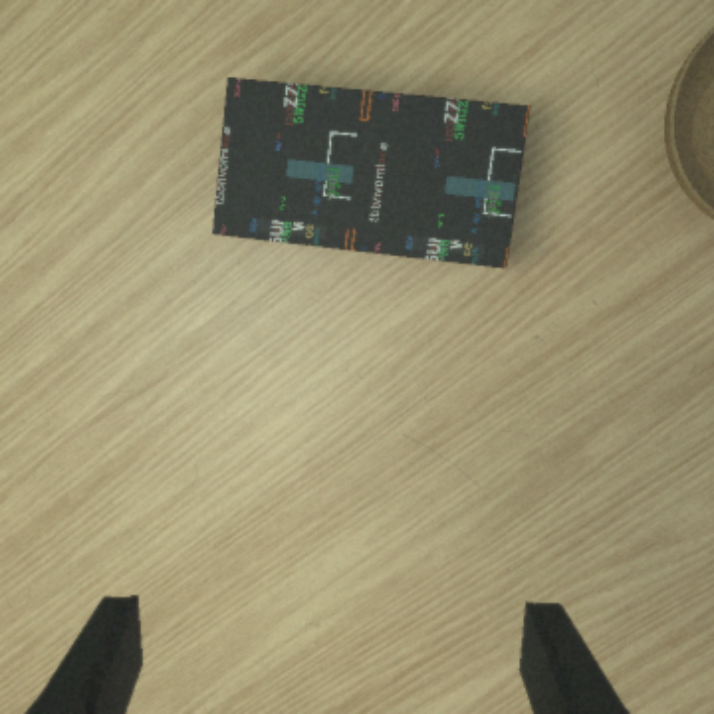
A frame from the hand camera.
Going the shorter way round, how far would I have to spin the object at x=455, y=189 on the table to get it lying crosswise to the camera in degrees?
approx. 7°

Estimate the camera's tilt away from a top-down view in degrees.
approx. 8°

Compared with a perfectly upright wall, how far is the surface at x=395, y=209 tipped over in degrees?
approx. 90°

